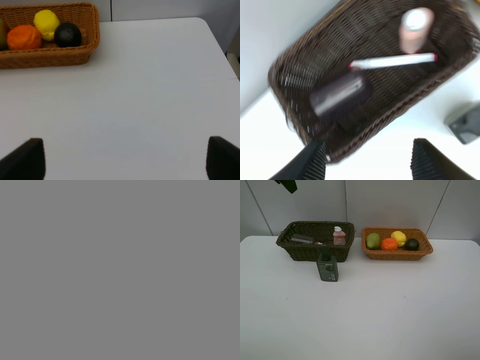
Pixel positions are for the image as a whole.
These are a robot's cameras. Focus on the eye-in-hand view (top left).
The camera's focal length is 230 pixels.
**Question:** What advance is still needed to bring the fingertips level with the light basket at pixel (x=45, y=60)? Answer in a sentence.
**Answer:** Counting only the direction the gripper points, the light basket at pixel (x=45, y=60) is ahead of the jaw tips by 39cm.

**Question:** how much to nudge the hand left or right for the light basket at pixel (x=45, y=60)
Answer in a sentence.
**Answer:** The side offset from the fingertips to the light basket at pixel (x=45, y=60) works out to 17cm to the left.

